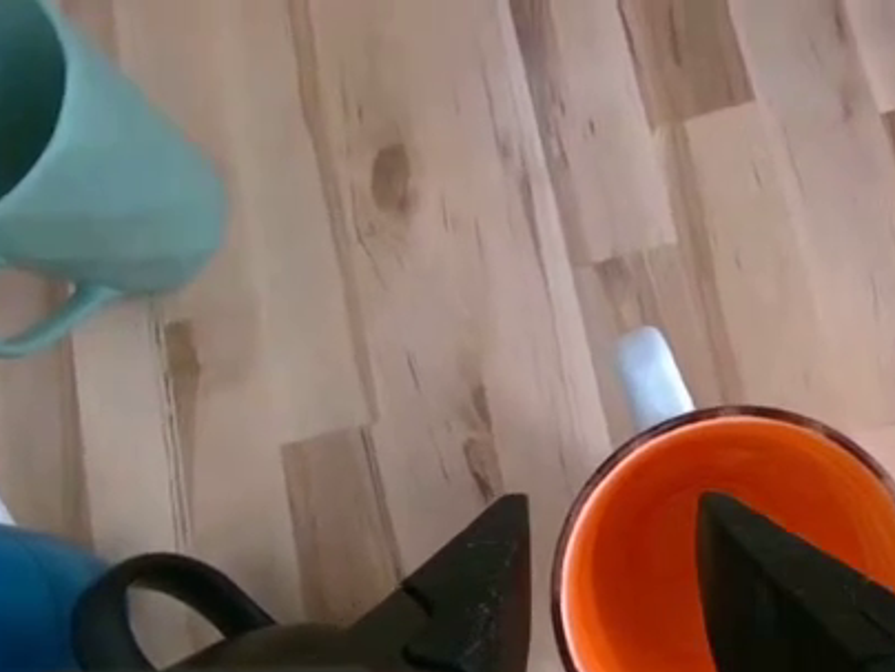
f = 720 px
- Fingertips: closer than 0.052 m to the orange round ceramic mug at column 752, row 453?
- no
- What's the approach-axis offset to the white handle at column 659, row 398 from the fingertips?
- 0.079 m
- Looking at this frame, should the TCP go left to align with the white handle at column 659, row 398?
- no
